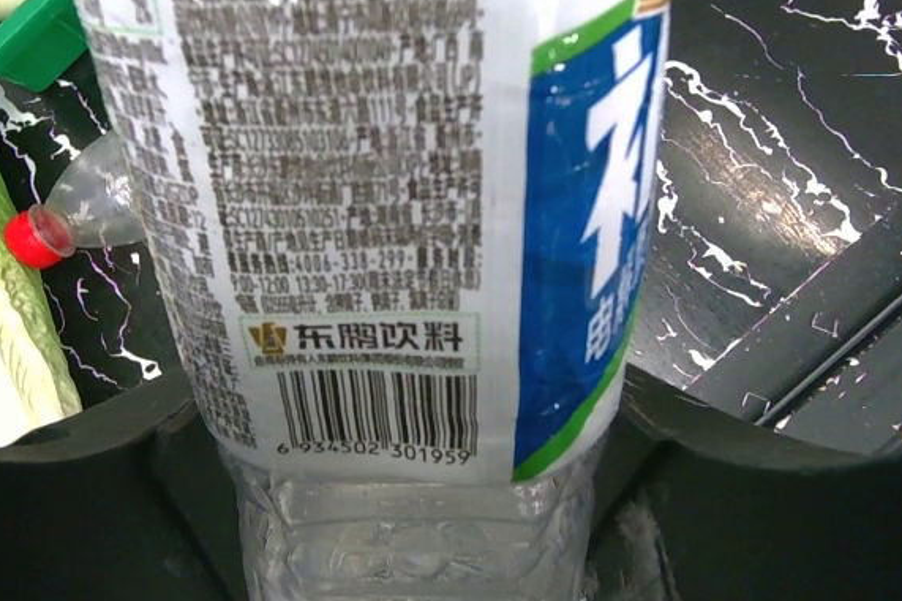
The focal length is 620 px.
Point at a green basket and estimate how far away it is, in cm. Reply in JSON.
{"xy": [29, 49], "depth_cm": 35.0}
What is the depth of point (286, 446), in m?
0.074
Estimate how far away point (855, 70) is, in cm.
34.3
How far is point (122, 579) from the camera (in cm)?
6.4
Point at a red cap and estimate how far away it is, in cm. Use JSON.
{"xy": [26, 242], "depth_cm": 32.8}
